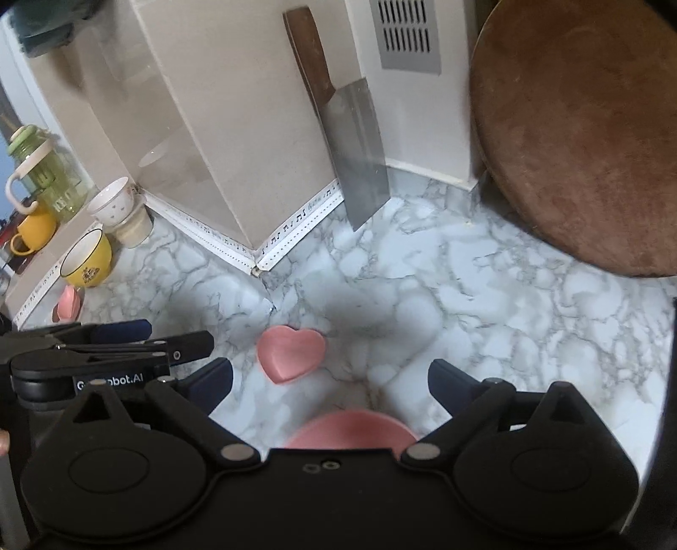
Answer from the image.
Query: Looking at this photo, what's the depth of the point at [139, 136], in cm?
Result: 33.3 cm
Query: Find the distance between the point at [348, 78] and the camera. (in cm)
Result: 32.7 cm
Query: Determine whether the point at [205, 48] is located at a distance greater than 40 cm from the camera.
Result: no
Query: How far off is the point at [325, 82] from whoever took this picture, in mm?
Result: 287 mm
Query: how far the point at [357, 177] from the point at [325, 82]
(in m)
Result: 0.142 m
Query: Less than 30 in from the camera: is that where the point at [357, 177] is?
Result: yes
